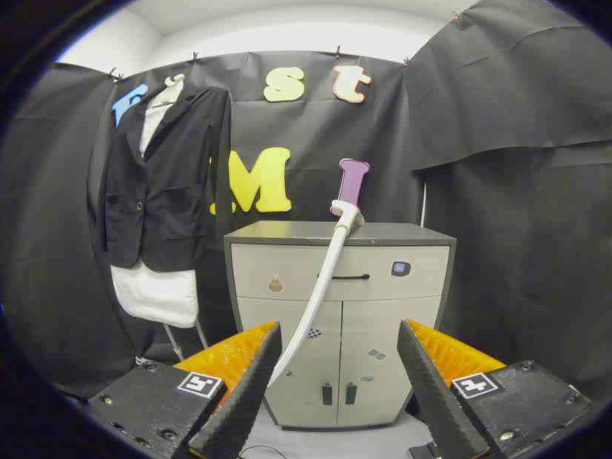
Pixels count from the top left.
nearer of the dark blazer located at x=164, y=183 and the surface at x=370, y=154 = dark blazer located at x=164, y=183
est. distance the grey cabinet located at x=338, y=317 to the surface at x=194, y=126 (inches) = 27
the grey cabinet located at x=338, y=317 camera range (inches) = 20
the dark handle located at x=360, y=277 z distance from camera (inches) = 19
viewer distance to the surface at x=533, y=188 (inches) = 14
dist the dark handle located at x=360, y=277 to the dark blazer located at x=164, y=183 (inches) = 23
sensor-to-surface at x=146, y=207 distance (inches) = 22
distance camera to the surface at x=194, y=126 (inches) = 22
